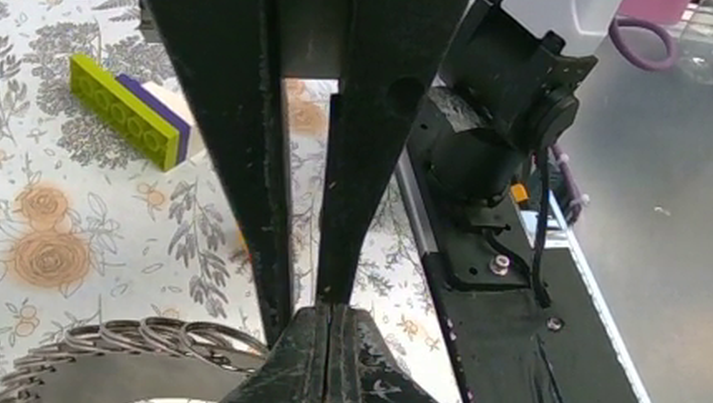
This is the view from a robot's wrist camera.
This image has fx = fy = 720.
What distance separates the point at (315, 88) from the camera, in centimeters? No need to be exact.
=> 58 cm.
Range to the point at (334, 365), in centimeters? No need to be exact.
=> 10 cm.
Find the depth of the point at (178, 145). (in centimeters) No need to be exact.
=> 47 cm.
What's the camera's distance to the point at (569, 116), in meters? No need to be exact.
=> 0.44 m.
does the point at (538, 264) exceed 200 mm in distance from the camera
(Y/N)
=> Y.
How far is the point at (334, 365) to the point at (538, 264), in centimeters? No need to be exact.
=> 40 cm.
